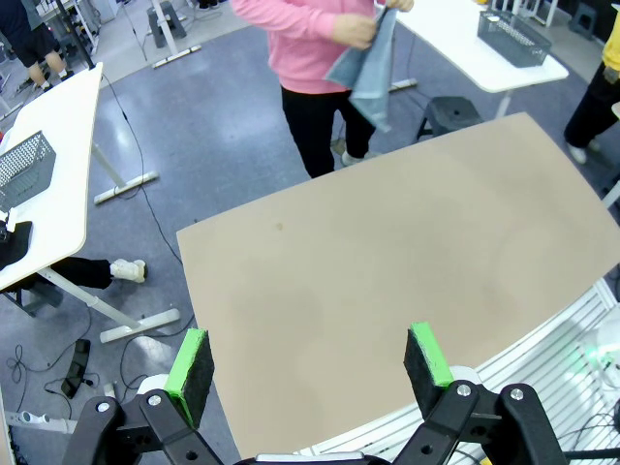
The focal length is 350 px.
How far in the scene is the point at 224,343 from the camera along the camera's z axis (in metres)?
0.729

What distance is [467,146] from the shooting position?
3.101ft

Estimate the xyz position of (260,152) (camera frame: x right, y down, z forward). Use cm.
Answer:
(-31.0, -54.8, 217.3)

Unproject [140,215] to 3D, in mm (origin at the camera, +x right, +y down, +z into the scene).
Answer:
(-1045, -147, 2021)

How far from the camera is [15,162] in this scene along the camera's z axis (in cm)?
104.5

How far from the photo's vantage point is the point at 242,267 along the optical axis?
0.814m

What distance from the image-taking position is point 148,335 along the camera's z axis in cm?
165.7

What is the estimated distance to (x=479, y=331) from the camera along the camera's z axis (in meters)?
0.693

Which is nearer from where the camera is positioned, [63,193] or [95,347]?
[63,193]

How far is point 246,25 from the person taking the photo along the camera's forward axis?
10.129ft

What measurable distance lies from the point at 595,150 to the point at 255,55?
9.646 feet

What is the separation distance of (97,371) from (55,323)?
475 mm

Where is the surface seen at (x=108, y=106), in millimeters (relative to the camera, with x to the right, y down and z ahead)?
(-1794, -1193, 2652)

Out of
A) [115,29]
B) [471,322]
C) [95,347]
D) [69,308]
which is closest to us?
[471,322]

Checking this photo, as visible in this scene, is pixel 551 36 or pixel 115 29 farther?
pixel 115 29

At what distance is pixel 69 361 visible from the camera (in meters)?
1.596

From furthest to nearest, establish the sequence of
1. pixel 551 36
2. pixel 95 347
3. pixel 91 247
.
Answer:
pixel 551 36
pixel 91 247
pixel 95 347

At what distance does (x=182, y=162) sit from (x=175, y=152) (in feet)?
0.399

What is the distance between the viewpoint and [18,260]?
0.882 m

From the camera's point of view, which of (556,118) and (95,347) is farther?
(556,118)

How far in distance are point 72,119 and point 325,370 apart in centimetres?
142.7

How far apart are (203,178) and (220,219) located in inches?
52.46

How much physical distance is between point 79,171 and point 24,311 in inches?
58.54
